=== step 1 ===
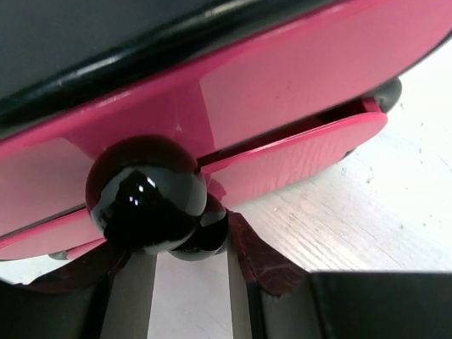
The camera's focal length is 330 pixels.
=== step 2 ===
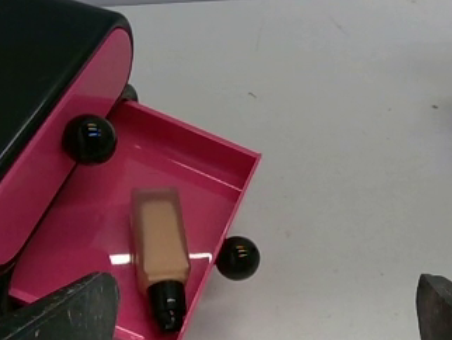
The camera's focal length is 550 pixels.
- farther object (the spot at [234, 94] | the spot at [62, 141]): The spot at [234, 94]
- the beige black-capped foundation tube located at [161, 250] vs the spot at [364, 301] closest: The beige black-capped foundation tube located at [161, 250]
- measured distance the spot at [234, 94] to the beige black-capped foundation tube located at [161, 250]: 27.8 cm
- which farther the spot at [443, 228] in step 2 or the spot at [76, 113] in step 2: The spot at [443, 228] in step 2
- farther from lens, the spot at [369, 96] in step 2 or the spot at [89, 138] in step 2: The spot at [369, 96] in step 2
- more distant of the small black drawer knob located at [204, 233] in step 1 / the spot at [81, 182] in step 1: The small black drawer knob located at [204, 233] in step 1
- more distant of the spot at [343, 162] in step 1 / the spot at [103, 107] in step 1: The spot at [343, 162] in step 1
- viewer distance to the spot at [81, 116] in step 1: 7.1 cm
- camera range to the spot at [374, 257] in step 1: 21.8 cm
